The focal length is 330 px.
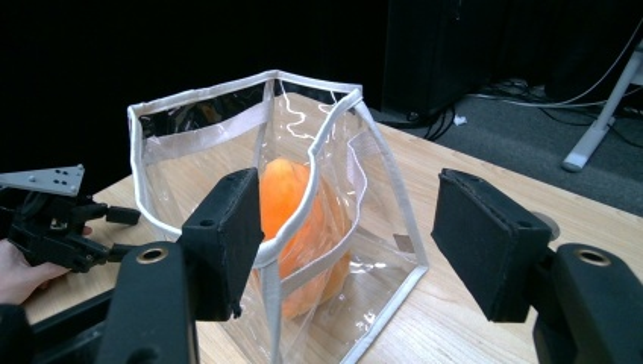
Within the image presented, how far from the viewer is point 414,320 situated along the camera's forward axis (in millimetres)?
326

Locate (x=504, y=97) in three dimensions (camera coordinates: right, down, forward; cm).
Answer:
(101.0, -46.1, 180.4)

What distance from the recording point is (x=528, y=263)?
0.071 meters

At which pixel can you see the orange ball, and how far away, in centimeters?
(304, 220), 18.1 centimeters

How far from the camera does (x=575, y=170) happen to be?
131.6 centimetres

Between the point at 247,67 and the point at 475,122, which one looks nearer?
the point at 247,67

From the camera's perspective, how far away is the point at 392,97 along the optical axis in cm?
161.3

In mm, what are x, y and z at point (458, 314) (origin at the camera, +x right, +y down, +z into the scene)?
(137, 132, 325)

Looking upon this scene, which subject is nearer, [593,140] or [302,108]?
[302,108]

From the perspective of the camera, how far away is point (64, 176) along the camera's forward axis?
0.363 m

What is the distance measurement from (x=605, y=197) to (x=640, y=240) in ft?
3.599

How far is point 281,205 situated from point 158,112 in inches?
5.90

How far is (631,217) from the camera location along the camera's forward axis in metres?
0.389

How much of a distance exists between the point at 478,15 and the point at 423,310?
154.0cm

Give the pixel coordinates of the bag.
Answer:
[379,199]

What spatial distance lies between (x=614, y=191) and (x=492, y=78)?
3.099ft

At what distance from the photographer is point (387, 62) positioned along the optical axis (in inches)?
59.49

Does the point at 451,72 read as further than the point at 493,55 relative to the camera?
No

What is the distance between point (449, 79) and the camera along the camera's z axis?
5.159 feet
